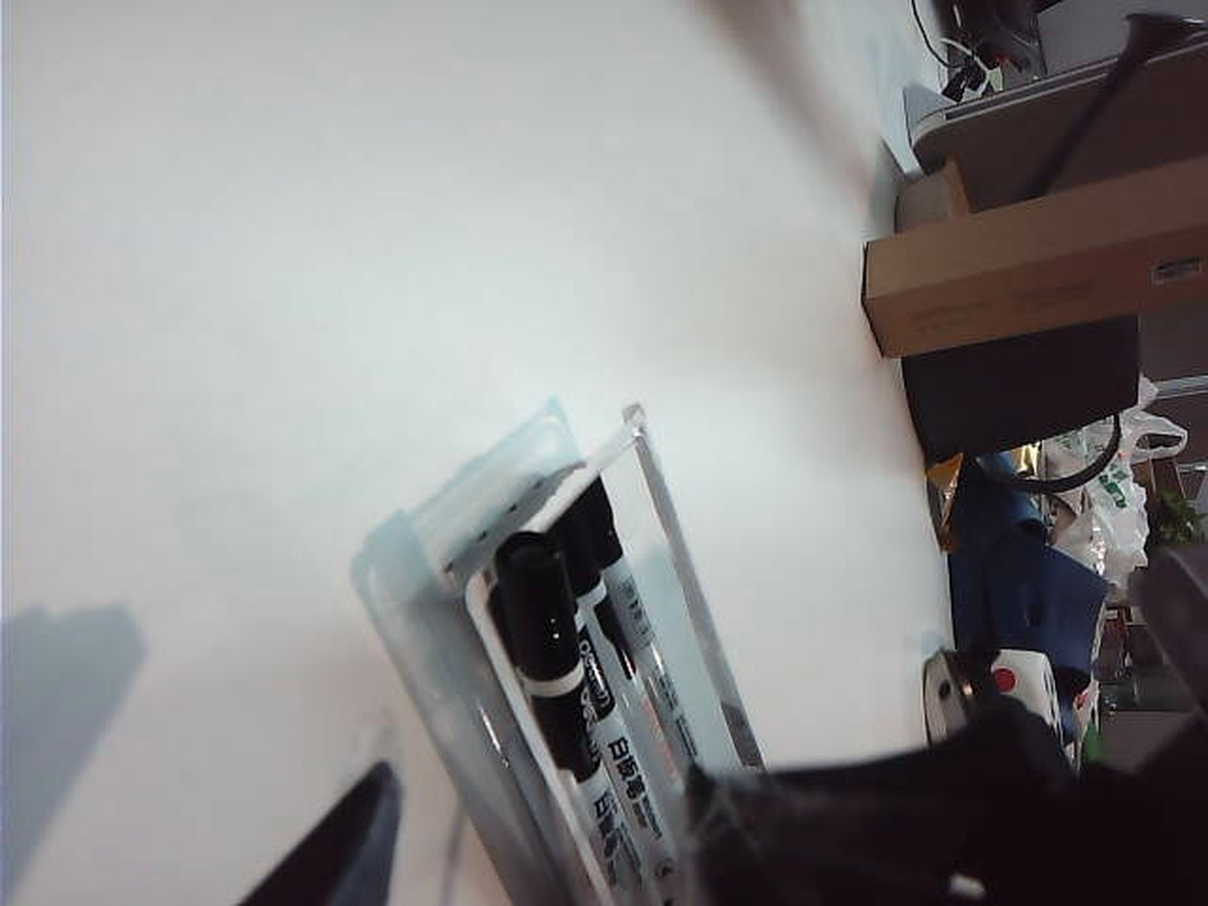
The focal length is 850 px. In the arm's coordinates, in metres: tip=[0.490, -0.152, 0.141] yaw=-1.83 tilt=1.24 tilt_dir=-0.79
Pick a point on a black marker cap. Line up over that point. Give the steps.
Black marker cap: pixel (538, 604)
Where the gripper would land: (84, 811)
Error right in the picture: about 0.062 m
Error up in the picture: about 0.044 m
Picture right, in the arm's axes = (cos(yaw), sin(yaw)) = (cos(-1.83), sin(-1.83)) = (-0.256, -0.967)
Picture up, in the arm's axes = (-sin(yaw), cos(yaw)) = (0.967, -0.256)
Move = error right * picture right + error up * picture up = 0.062 * (-0.256, -0.967) + 0.044 * (0.967, -0.256) = (0.027, -0.071) m
New position = tip + move = (0.490, -0.152) + (0.027, -0.071) = (0.517, -0.223) m
Length of the move = sqrt(0.027^2 + (-0.071)^2) = 0.076 m
Lined up already (within 0.02 m)? 0.076 >= 0.02, so no
